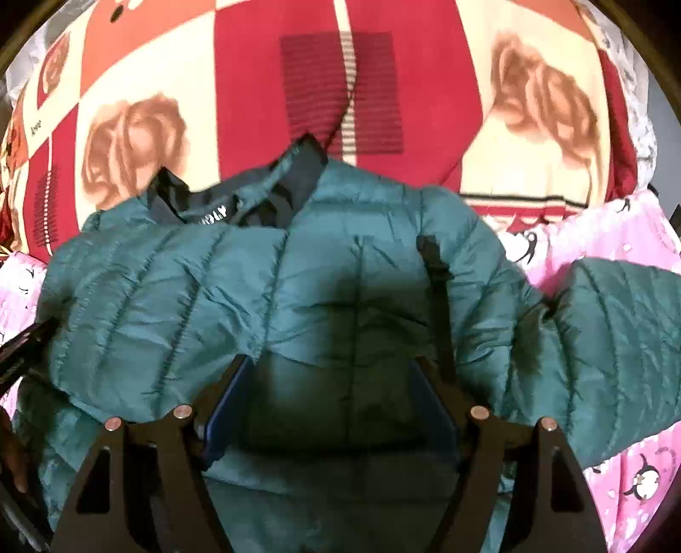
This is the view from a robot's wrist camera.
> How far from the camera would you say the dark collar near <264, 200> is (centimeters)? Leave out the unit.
19.2
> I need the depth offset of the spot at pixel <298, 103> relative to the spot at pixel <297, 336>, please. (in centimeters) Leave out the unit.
4.8
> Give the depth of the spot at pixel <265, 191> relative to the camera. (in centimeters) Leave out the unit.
19.3
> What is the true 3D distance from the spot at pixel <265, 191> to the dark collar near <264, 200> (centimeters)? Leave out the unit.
0.9
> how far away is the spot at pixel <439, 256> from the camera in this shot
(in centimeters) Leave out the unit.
16.3
